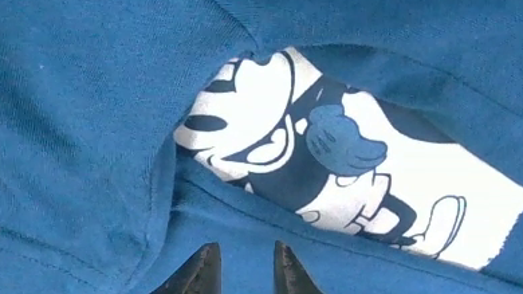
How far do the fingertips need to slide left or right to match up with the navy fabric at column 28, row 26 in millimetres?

left: 60 millimetres

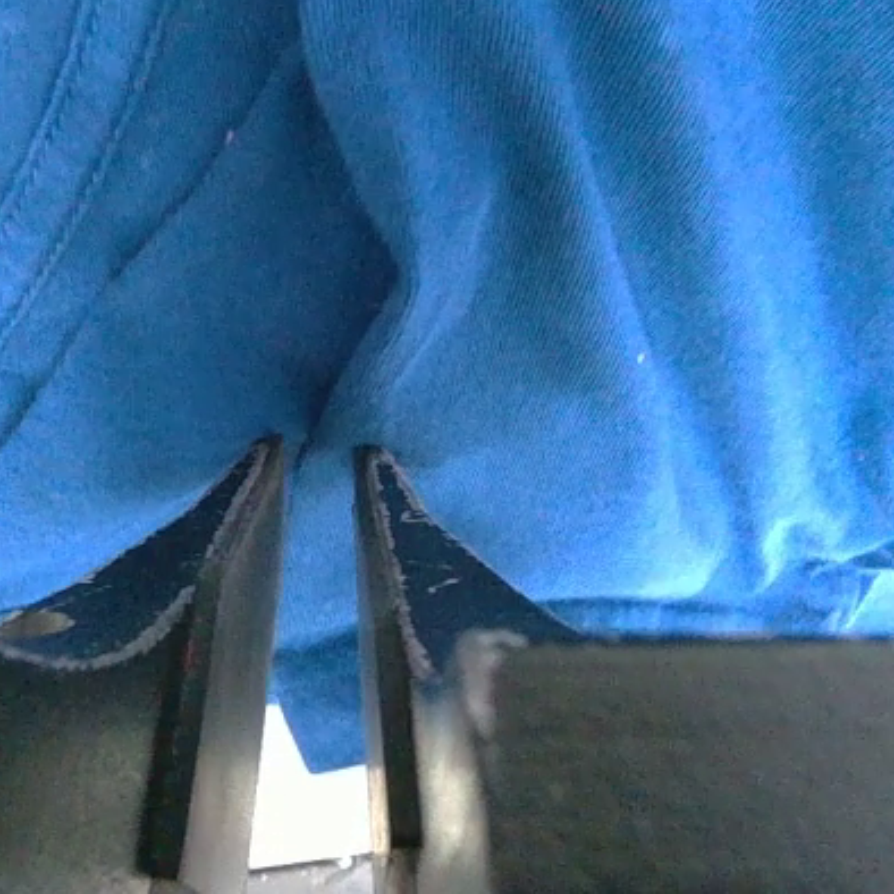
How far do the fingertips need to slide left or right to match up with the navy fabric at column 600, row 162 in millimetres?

right: 40 millimetres

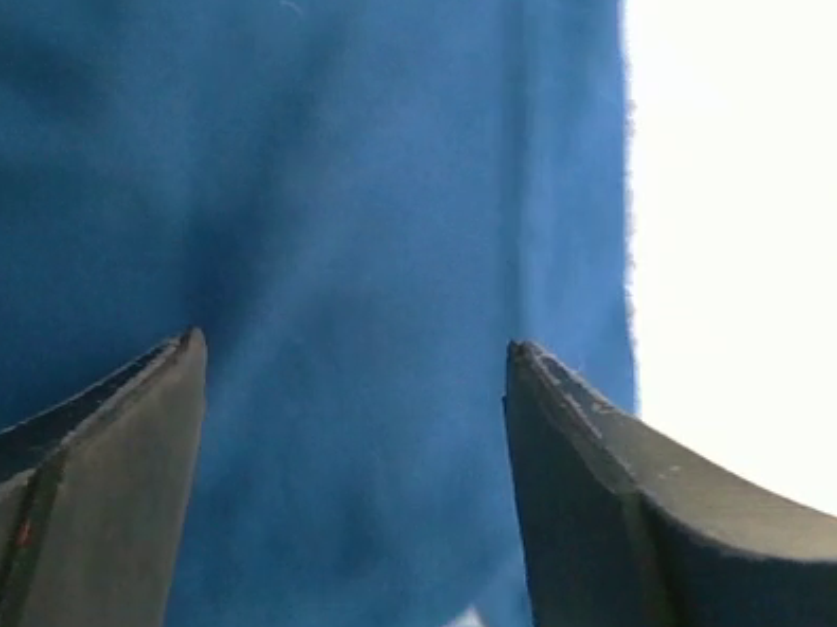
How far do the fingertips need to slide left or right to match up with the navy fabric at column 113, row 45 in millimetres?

left: 44 millimetres

